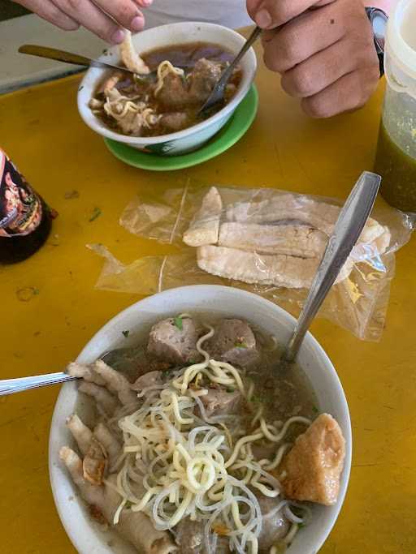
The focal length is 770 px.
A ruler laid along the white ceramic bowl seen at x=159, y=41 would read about 14.3 centimeters.
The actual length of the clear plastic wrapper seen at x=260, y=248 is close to 22.4 centimeters.
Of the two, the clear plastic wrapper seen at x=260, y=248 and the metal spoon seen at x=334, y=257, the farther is the clear plastic wrapper.
